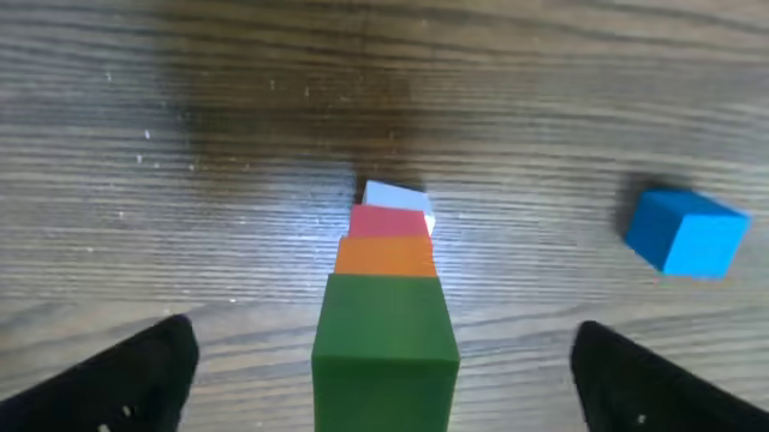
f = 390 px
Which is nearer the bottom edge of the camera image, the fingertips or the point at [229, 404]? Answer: The point at [229, 404] is closer to the bottom edge than the fingertips.
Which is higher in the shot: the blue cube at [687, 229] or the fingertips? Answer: In the shot, the blue cube at [687, 229] appears higher than the fingertips.
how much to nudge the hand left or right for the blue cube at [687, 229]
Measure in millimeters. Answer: Roughly 113 mm right.
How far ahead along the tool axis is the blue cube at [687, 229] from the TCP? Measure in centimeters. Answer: Still 5.6 cm.
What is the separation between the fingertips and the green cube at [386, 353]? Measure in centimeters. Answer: It's 3.0 cm.
